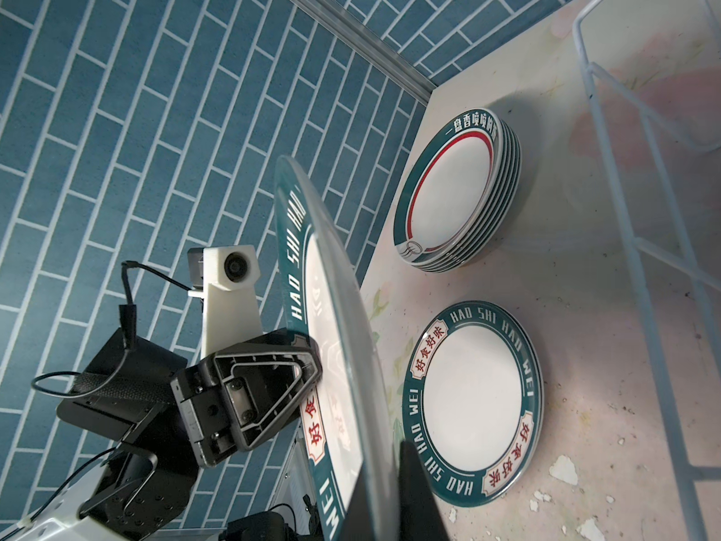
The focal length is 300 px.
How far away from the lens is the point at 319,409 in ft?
0.575

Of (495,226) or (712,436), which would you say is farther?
(495,226)

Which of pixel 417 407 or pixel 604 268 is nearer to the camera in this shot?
pixel 604 268

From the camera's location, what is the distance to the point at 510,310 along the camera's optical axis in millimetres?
302

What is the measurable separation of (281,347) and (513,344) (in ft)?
0.659

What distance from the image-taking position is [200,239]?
59.6 centimetres

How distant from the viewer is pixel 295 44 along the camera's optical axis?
0.610 meters

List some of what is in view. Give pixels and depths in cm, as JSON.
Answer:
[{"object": "matching lettered plate", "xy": [472, 403], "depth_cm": 29.2}]

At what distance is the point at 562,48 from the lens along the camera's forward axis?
0.355 m

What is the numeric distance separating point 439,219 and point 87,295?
589 mm

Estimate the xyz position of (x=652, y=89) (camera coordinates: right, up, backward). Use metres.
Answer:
(0.252, 0.146, -0.246)

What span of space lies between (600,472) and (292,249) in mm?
249

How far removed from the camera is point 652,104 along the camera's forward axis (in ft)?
0.795

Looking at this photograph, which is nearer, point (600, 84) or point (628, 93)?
point (628, 93)

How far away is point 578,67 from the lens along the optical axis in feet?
1.062

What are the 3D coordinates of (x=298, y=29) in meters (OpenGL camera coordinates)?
(-0.113, 0.427, -0.609)

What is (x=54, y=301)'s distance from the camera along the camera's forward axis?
53.9cm

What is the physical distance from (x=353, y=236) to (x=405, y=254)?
0.291 metres
